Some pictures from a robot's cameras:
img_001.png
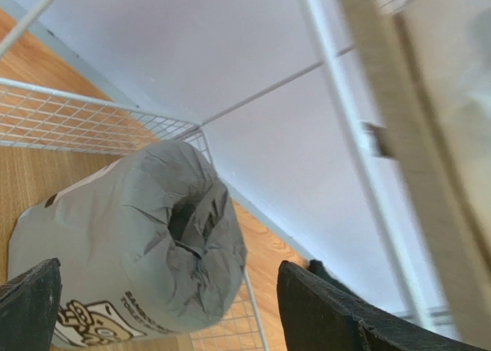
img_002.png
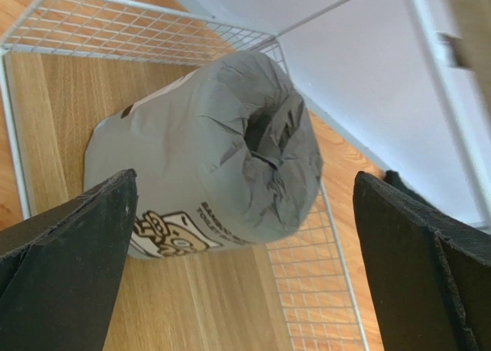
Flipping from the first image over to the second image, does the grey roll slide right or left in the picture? Right.
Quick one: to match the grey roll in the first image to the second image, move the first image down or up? Up.
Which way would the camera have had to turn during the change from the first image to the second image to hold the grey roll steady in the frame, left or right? Right.
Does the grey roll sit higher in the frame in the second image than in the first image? Yes.
